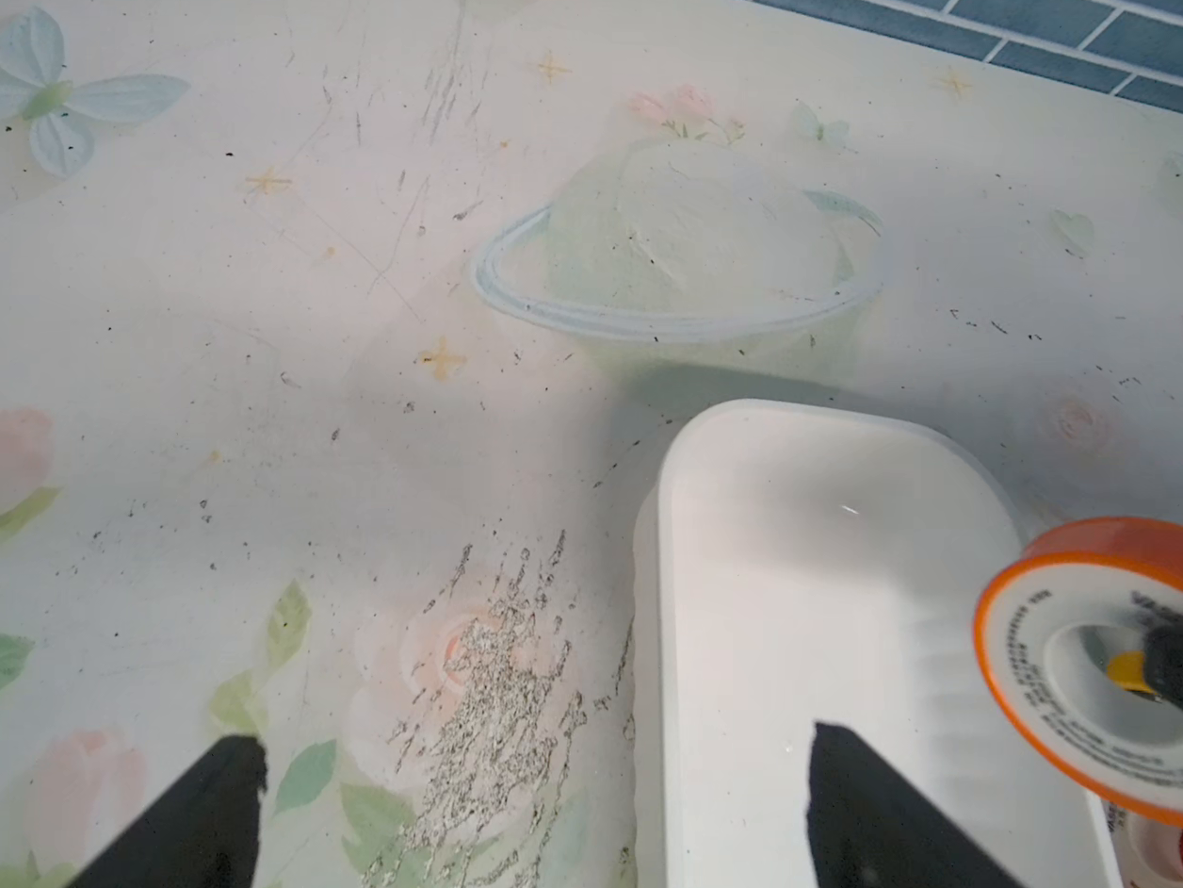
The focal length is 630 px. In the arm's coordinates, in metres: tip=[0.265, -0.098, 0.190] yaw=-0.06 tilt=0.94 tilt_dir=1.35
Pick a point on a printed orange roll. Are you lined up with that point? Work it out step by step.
Printed orange roll: at (1108, 578)
Where the gripper would land if lowered straight down: (435, 716)
Offset right in the picture ≈ 0.178 m
Offset up in the picture ≈ 0.034 m
Picture right, in the arm's axes = (cos(yaw), sin(yaw)) = (cos(-0.06), sin(-0.06)) = (0.998, -0.060)
Picture up, in the arm's axes = (-sin(yaw), cos(yaw)) = (0.060, 0.998)
Move = offset right * picture right + offset up * picture up = 0.178 * (0.998, -0.060) + 0.034 * (0.060, 0.998) = (0.180, 0.023) m
Target = tip + move = (0.265, -0.098) + (0.180, 0.023) = (0.445, -0.075) m
Distance to move = sqrt(0.180^2 + 0.023^2) = 0.181 m
Lined up (within 0.02 m)? 0.181 >= 0.02, so no
